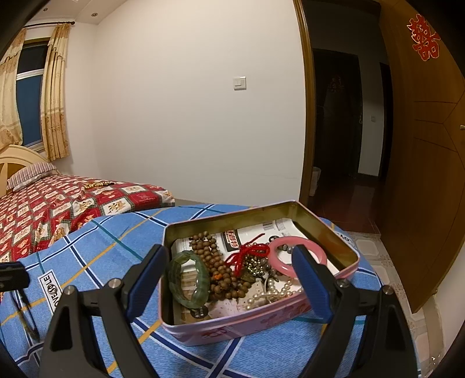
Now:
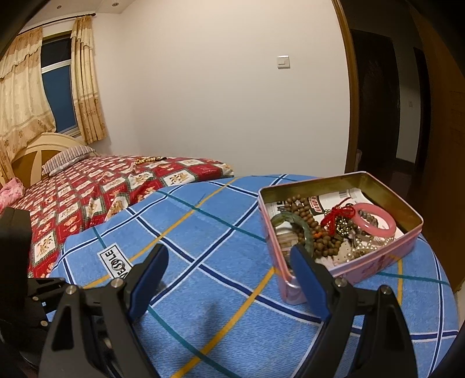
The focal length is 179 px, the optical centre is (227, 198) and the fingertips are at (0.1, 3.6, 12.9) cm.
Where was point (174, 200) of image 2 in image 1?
[102, 231]
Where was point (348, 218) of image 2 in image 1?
[261, 257]
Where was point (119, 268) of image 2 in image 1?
[53, 292]
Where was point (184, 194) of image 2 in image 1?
[111, 225]
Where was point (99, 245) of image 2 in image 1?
[40, 270]
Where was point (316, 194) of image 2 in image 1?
[236, 227]
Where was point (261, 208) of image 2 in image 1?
[164, 246]
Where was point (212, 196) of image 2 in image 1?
[134, 229]
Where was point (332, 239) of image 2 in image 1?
[237, 280]
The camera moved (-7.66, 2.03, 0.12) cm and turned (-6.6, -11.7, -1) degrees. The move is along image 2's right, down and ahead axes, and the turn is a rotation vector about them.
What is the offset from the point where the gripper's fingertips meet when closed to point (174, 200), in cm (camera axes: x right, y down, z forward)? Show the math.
Same point in image 1: (102, 231)
Lens distortion: too large to triangulate
Depth ~ 31.2 cm
Right of the camera ~ -9.4 cm
Down from the camera ~ 0.4 cm
Offset = (right, down, depth) - fingertips = (-9.4, 0.4, 31.2) - (0.1, 3.6, 12.9) = (-9.5, -3.2, 18.3) cm
Between the fingers? no
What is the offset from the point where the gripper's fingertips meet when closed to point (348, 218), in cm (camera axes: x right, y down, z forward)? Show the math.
Same point in image 1: (261, 257)
Lens distortion: too large to triangulate
Depth ~ 18.9 cm
Right of the camera ~ 15.6 cm
Down from the camera ~ 2.6 cm
Offset = (right, down, depth) - fingertips = (15.6, 2.6, 18.9) - (0.1, 3.6, 12.9) = (15.5, -1.0, 6.0) cm
Between the fingers? no
